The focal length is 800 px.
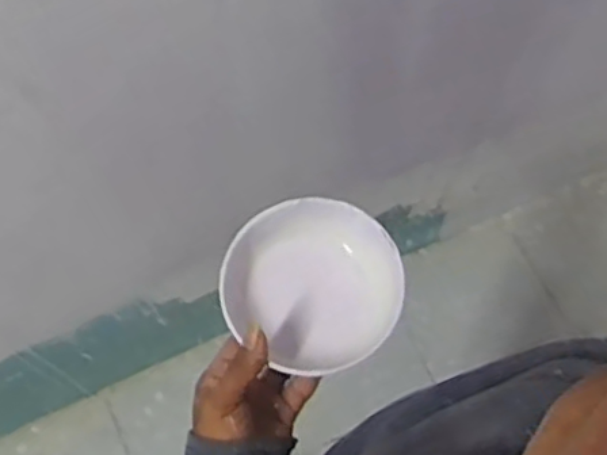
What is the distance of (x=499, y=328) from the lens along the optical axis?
5.962 ft

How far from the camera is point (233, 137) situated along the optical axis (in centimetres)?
78.9

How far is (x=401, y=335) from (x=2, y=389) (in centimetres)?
80.6

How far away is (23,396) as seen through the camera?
137.0 centimetres

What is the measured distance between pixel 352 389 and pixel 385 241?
108.0cm

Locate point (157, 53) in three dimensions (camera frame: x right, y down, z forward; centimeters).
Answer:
(-11.9, -14.3, 64.7)

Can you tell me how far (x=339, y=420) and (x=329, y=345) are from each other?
3.440 ft

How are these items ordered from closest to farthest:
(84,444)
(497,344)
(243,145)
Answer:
(243,145) → (84,444) → (497,344)

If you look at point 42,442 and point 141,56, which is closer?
point 141,56

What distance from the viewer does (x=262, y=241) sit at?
66.1cm

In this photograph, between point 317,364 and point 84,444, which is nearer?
point 317,364

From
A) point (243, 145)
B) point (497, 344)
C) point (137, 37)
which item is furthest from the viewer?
point (497, 344)

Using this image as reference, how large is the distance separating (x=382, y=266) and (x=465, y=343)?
1185 millimetres

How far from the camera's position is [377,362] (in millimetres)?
1683

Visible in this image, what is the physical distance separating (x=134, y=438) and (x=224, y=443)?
111.3 cm

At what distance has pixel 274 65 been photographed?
0.75m

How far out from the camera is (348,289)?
2.121 feet

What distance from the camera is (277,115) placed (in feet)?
2.65

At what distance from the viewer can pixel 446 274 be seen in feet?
5.90

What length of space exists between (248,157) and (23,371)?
2.319 ft

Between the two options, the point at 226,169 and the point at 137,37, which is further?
the point at 226,169

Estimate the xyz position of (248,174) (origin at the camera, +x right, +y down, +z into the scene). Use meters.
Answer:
(-0.058, -0.057, 0.843)

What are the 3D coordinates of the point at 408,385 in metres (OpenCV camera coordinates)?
(0.218, 0.328, 1.668)
